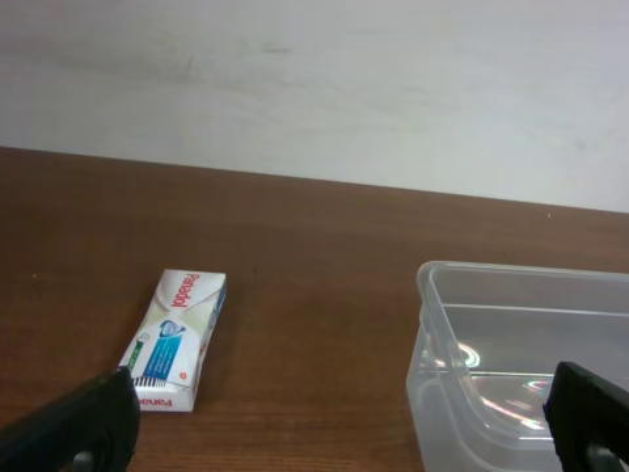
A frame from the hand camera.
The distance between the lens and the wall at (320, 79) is 0.575 m.
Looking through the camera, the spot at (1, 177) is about 0.536 m away.
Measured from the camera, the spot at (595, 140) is 0.608 m away.
